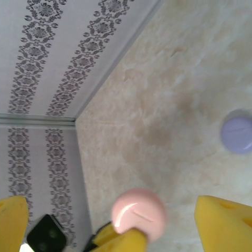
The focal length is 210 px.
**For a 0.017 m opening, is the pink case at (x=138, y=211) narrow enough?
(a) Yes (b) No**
(b)

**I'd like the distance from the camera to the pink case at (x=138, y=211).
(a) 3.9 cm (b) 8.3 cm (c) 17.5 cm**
(c)

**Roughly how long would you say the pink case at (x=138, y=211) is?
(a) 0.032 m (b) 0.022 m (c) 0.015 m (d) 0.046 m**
(d)

